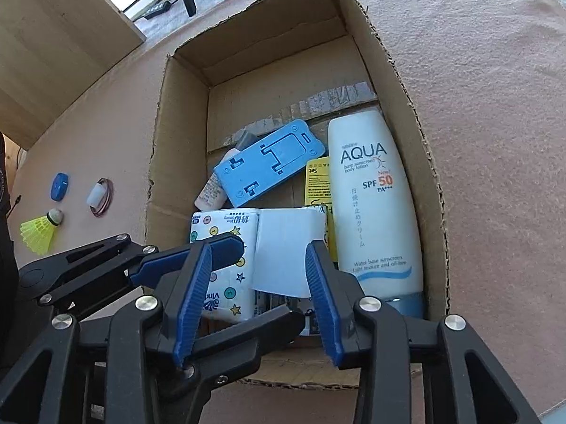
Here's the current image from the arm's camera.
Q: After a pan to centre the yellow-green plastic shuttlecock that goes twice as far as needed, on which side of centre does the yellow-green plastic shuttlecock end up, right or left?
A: right
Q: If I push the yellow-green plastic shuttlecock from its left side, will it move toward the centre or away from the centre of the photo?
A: toward the centre
